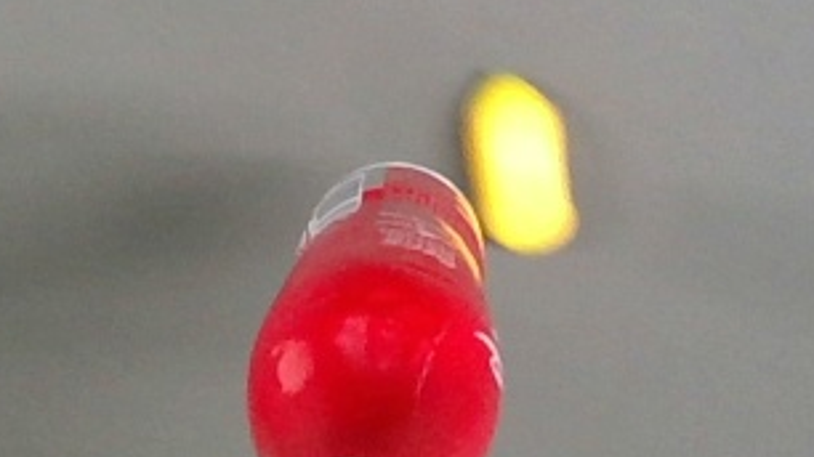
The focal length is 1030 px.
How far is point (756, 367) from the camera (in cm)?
57.4
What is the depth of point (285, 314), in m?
0.20
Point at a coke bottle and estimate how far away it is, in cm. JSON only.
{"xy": [373, 375], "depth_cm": 17.9}
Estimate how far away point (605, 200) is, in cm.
53.9
